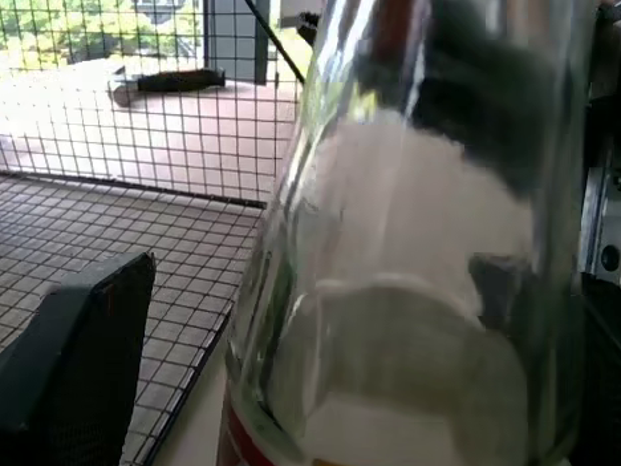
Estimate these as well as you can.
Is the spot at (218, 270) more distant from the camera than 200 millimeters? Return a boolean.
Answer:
true
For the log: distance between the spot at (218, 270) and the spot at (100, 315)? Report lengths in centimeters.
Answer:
about 20 centimeters
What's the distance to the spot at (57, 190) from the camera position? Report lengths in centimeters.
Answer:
about 36 centimeters
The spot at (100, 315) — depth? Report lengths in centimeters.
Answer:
about 7 centimeters
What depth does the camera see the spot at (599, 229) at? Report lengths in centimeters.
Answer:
about 14 centimeters
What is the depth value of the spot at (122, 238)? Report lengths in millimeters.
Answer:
about 299 millimeters
